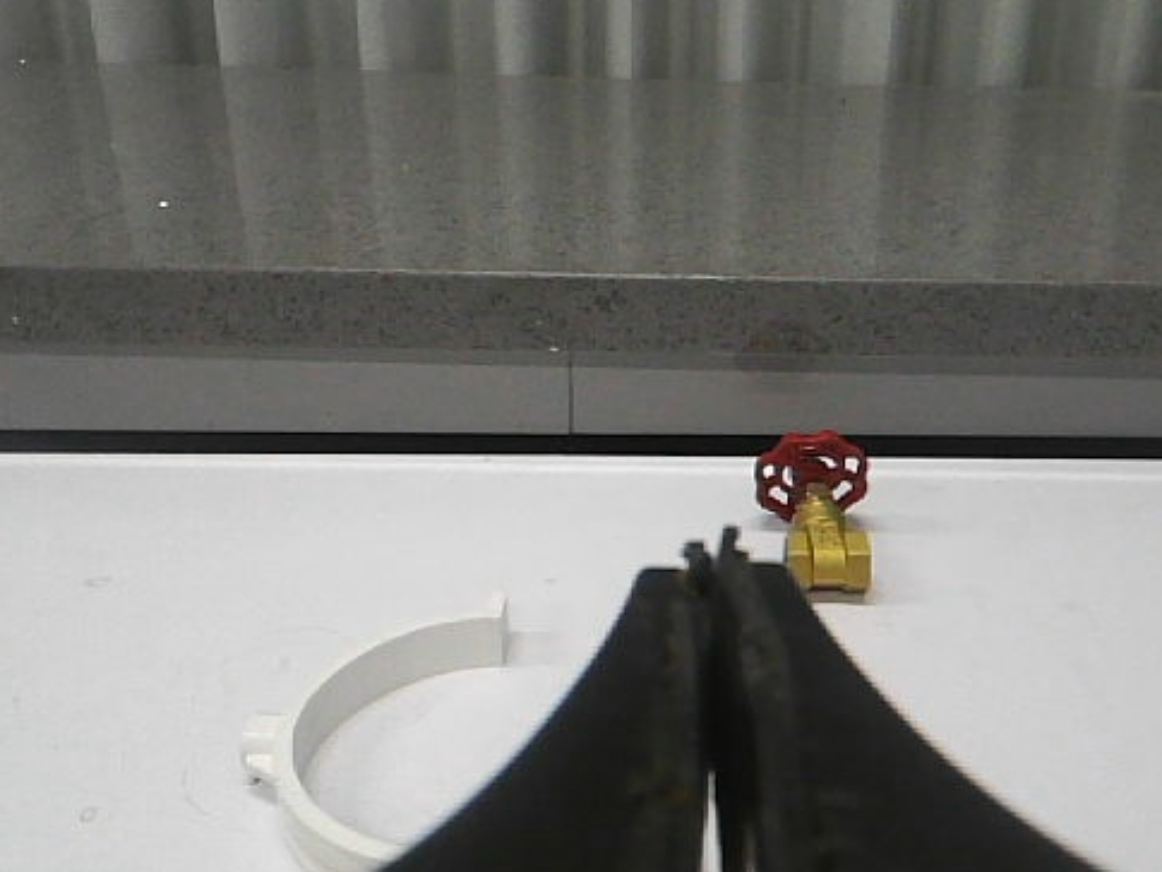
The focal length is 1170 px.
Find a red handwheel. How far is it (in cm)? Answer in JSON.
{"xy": [807, 460], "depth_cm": 51.5}
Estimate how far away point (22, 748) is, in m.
0.390
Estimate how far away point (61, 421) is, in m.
0.591
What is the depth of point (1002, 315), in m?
0.569
